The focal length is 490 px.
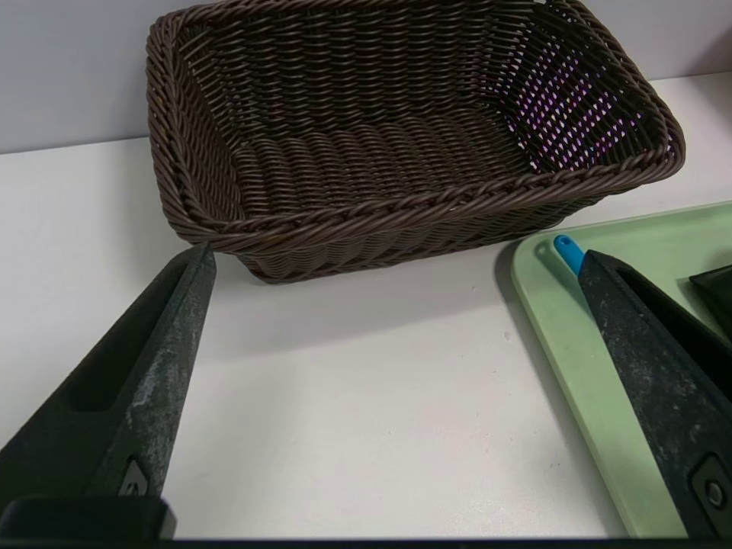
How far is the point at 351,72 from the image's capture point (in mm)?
376

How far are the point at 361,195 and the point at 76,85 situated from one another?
22.5 centimetres

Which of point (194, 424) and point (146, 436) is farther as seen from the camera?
point (194, 424)

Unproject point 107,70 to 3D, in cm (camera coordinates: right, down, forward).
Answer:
(-18.9, -14.9, 35.4)

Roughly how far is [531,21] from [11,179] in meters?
0.418

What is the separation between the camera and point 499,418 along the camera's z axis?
29.1 centimetres

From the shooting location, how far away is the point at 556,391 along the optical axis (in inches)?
11.92

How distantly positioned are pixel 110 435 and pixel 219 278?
27.5 cm

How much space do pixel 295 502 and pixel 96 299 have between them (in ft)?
0.611

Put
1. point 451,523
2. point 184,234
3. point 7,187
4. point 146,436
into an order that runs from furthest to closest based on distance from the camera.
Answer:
point 7,187
point 451,523
point 184,234
point 146,436

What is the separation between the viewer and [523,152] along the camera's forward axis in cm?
39.7

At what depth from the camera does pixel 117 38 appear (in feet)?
1.105

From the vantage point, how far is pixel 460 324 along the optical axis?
32.4cm

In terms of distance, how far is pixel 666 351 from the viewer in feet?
0.291

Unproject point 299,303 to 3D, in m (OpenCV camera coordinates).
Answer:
(-0.044, 0.019, 0.327)

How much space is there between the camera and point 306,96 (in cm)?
38.1

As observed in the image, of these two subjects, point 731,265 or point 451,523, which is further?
point 731,265

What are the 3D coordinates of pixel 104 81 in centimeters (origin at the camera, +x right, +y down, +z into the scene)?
(-19.5, -14.3, 36.0)

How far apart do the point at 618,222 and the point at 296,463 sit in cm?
27.9

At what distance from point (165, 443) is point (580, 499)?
0.838ft

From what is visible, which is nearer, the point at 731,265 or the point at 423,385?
the point at 423,385

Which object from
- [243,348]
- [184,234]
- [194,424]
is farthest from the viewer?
[243,348]

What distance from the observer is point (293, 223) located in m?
0.240
